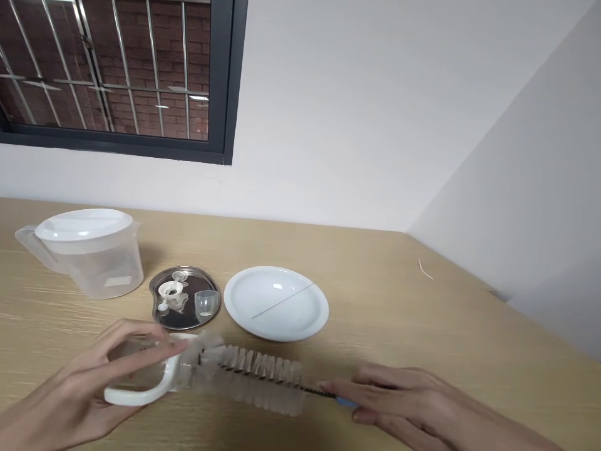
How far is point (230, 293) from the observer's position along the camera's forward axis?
0.359 m

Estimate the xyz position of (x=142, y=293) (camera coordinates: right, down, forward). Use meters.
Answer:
(-0.337, 0.198, 0.348)

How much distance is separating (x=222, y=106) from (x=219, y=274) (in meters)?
0.708

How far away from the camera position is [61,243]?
0.224 m

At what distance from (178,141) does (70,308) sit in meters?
0.725

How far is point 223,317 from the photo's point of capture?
0.358m

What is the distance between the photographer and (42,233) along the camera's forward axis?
20.6 centimetres

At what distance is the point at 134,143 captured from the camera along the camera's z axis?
57.2 centimetres

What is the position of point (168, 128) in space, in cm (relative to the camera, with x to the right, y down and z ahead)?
(-98.0, -97.9, 126.1)

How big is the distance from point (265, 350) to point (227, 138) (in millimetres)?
791

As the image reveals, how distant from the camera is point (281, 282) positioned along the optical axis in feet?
1.367

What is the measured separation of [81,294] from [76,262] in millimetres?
117

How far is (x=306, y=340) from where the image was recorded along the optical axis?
36.9 centimetres

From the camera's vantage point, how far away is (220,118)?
2.024 ft

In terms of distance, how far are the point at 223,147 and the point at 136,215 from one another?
1.571ft

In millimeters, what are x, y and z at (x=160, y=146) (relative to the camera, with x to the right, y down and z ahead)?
(-513, -394, 611)

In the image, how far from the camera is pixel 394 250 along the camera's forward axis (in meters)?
0.865

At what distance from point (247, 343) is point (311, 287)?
18.5 centimetres
